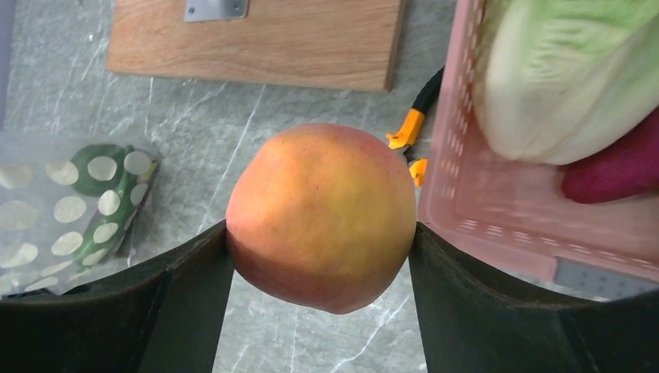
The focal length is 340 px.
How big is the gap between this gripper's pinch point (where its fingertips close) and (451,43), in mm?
115

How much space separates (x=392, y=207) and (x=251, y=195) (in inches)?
1.88

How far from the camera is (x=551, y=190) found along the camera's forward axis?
0.221 metres

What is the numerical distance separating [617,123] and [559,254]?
2.66 inches

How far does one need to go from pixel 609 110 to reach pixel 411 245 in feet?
0.378

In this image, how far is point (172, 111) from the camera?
429 mm

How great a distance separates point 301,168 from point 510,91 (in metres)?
0.117

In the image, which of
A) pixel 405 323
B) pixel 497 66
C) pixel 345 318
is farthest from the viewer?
pixel 345 318

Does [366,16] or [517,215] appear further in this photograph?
[366,16]

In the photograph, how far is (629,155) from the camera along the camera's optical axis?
17.2 cm

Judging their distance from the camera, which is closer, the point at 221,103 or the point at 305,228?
the point at 305,228

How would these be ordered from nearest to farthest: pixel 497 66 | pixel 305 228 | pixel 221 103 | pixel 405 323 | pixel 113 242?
1. pixel 305 228
2. pixel 497 66
3. pixel 405 323
4. pixel 221 103
5. pixel 113 242

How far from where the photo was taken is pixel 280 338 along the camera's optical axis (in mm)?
335

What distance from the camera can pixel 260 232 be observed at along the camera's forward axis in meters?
0.110

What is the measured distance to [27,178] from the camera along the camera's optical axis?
0.323 m

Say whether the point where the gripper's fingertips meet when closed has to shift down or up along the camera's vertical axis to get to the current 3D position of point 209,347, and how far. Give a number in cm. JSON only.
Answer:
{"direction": "down", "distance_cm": 3.5}

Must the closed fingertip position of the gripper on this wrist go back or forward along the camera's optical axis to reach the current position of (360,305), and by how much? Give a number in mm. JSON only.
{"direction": "back", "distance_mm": 25}

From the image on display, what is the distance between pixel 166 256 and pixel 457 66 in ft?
0.519

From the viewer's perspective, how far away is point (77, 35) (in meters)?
0.557

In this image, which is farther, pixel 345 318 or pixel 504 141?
pixel 345 318

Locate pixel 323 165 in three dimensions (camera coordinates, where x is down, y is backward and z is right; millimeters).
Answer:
(-6, -110, -4)

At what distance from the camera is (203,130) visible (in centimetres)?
39.9

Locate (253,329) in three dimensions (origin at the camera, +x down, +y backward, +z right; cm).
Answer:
(15.2, -35.2, -8.6)

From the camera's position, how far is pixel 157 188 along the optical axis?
0.440m

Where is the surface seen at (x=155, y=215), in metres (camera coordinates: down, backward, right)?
(0.040, -0.441, -0.237)

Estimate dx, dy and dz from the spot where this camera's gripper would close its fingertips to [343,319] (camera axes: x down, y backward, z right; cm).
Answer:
(10.2, -15.3, 1.3)

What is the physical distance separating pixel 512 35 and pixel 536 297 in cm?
13.8
